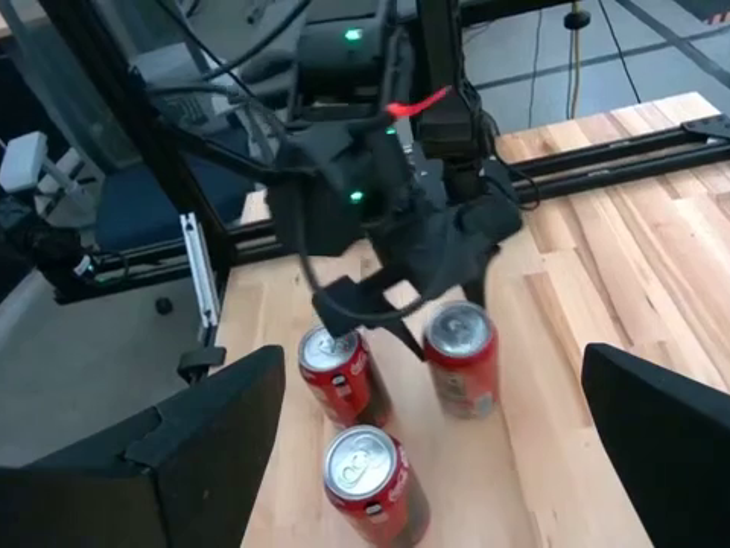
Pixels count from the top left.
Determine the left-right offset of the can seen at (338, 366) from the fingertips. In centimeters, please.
About 5.7 cm to the left.
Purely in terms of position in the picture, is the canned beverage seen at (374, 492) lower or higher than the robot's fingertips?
In the picture, the canned beverage seen at (374, 492) appears lower than the robot's fingertips.
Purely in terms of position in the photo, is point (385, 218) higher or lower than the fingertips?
In the photo, point (385, 218) appears higher than the fingertips.
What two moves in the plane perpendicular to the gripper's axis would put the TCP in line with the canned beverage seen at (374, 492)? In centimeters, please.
Go 2.3 cm to the left and 20.0 cm down.
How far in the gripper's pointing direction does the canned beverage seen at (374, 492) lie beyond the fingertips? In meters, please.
It's 0.167 m.
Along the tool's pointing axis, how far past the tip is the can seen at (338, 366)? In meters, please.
0.268 m or so.
